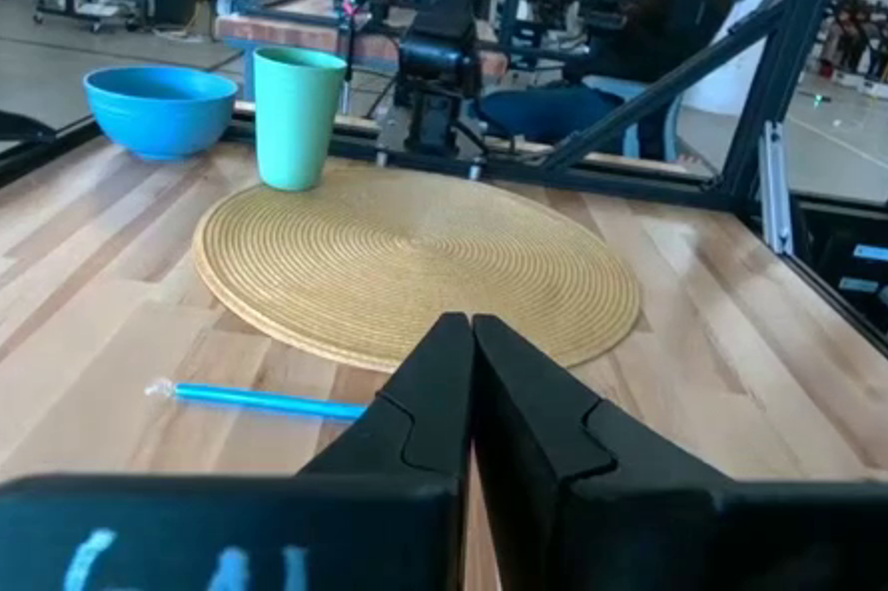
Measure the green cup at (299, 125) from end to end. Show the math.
Actual size ≈ 13.8 cm
Edges: (299, 50), (299, 190)
Size in the image = 190 - 50 = 140 px
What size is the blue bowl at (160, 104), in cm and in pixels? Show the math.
Actual size ≈ 13.2 cm
Edges: (92, 113), (230, 113)
Size in the image = 230 - 92 = 138 px
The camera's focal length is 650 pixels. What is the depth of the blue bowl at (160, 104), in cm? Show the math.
Depth = focal length * actual size / size in the image = 650 * 13.2 / 138 = 62.2 cm
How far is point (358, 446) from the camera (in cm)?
6.3
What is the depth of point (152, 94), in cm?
71.5
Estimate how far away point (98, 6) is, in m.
4.553
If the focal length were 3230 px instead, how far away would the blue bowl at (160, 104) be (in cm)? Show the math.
Depth = focal length * actual size / size in the image = 3230 * 13.2 / 138 = 309.0 cm
